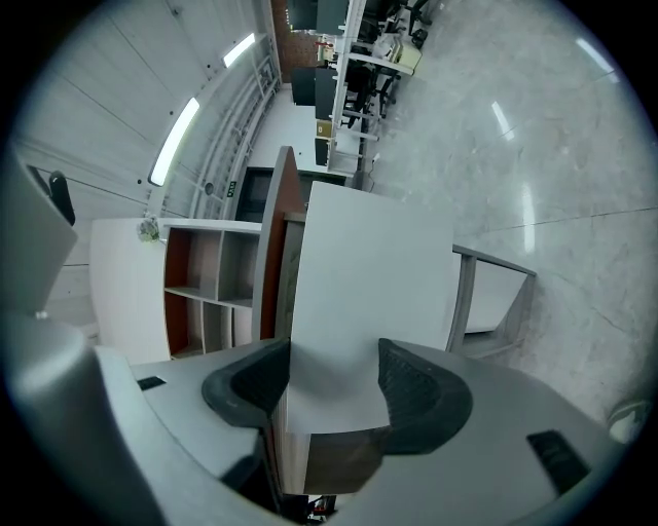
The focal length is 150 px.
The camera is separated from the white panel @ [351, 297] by 3.8 inches.
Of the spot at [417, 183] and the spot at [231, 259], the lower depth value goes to the spot at [231, 259].
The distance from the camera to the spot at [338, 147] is 117.3 inches.
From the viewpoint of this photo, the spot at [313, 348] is 3.7 inches away.
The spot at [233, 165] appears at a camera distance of 105.4 inches.
